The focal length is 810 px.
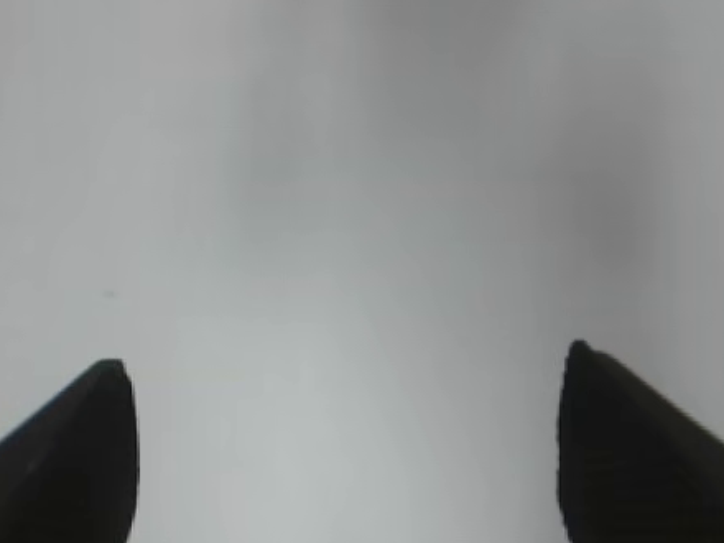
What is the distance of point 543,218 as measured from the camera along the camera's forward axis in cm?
27.4

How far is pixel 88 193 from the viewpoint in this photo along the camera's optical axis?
0.274 meters

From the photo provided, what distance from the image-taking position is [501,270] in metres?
0.276

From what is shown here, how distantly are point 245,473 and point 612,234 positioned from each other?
14.9 cm

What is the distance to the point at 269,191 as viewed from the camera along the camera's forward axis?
0.899 ft

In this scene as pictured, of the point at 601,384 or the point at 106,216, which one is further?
the point at 106,216

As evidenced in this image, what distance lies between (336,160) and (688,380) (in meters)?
0.141

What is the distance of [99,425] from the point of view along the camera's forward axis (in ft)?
0.343

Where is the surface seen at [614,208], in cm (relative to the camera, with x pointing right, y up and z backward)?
(8.5, 2.2, -27.4)

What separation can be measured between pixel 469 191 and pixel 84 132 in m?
0.133

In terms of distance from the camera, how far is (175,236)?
27.5 centimetres

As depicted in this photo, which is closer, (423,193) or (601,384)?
(601,384)

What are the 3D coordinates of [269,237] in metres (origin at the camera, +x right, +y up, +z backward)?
(-0.032, 0.012, -0.275)

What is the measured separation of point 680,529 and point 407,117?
0.205m

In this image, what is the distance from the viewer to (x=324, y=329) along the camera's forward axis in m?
0.277

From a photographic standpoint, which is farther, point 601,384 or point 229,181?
point 229,181

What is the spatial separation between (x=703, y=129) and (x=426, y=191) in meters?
0.095

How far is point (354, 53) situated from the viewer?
271 mm

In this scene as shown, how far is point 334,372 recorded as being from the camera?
27.8 centimetres

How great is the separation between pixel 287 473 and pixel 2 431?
98mm

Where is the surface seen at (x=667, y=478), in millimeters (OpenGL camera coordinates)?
(32, -22, -87)
